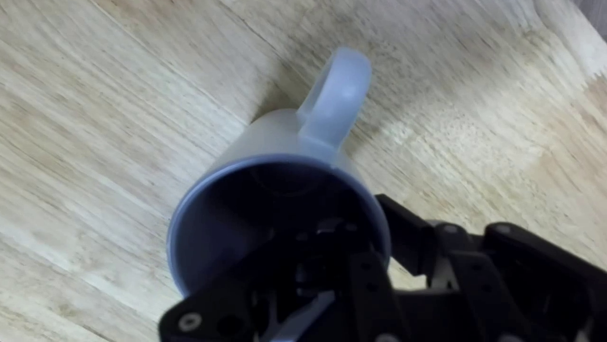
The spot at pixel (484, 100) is 0 in above the work surface.
